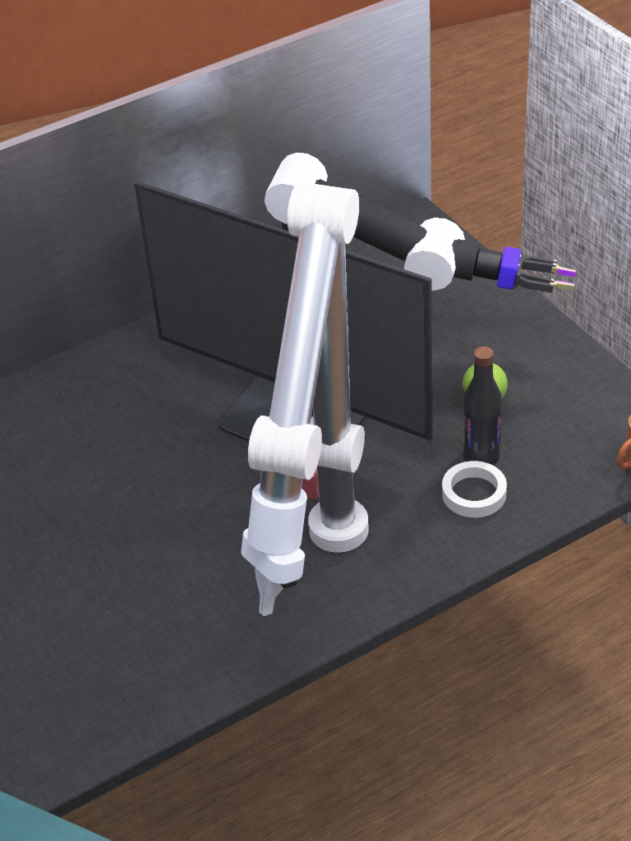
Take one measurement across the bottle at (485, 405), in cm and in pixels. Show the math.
True size ≈ 5.8 cm
Endpoints: (464, 405), (500, 406)
Apparent size = √((500 - 464)² + (406 - 405)²) = 36 px
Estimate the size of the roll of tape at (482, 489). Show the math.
True size ≈ 10.2 cm
Endpoints: (442, 489), (505, 489)
Apparent size = 505 - 442 = 63 px
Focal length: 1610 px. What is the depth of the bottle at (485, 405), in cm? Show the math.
Distance = focal length · true size / apparent size = 1610 · 5.8 / 36 = 259.4 cm
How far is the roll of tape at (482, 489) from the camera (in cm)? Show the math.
Distance = focal length · true size / apparent size = 1610 · 10.2 / 63 = 260.7 cm
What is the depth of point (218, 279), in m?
2.642
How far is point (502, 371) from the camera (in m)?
2.751
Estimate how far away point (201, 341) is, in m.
2.773
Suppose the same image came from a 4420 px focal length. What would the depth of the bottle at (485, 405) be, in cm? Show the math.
Distance = focal length · true size / apparent size = 4420 · 5.8 / 36 = 712.1 cm
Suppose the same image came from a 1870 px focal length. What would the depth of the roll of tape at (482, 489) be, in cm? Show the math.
Distance = focal length · true size / apparent size = 1870 · 10.2 / 63 = 302.8 cm
